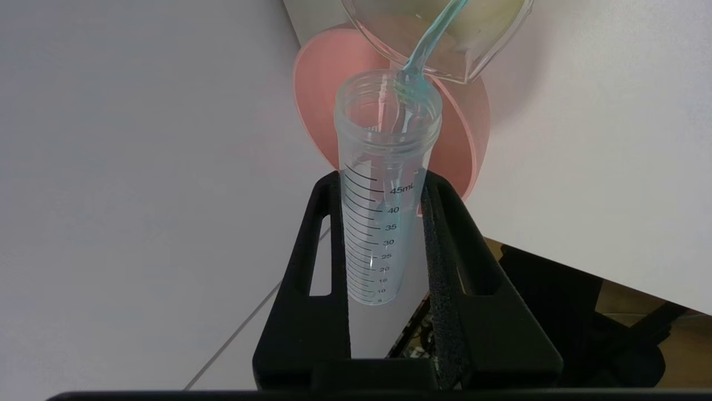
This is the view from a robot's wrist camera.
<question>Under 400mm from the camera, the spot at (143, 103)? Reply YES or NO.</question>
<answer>YES</answer>
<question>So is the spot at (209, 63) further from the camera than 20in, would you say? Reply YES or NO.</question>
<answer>NO</answer>
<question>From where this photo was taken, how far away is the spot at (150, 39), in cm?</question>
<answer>Approximately 24.9cm</answer>
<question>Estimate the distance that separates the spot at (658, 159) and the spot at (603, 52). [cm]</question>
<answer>Approximately 7.8cm</answer>
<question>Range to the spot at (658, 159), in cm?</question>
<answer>Approximately 22.0cm</answer>
